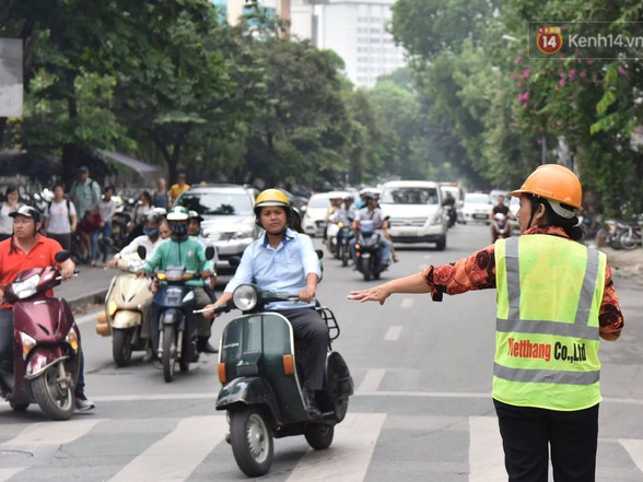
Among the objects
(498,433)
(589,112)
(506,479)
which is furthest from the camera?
(589,112)

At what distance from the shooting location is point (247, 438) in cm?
755

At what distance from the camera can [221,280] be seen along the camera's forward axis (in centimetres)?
2341

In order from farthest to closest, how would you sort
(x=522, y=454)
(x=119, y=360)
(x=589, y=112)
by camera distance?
(x=589, y=112)
(x=119, y=360)
(x=522, y=454)

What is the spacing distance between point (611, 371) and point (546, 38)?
672 inches

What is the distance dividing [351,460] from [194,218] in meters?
6.44

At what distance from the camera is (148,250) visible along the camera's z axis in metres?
13.7

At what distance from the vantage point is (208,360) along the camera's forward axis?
13.4 m

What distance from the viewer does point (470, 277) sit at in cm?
499

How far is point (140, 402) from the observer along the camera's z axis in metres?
10.7

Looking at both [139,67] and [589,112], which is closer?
[139,67]

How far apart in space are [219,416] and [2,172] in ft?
67.6

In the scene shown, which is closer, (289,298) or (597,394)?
(597,394)

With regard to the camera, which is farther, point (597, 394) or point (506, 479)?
point (506, 479)

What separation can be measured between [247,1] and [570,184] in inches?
736

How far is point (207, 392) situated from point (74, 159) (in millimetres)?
19669

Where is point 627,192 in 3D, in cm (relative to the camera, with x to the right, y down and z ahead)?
(808, -127, 3620)

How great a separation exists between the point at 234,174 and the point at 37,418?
49992 mm

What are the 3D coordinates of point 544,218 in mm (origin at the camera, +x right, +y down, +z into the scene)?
(809, -84, 4977)

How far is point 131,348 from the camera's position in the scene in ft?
43.0

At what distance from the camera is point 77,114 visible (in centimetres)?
2984

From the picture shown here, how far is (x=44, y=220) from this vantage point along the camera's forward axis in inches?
950

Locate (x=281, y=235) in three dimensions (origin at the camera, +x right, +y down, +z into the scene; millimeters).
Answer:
(-246, -34, 8428)
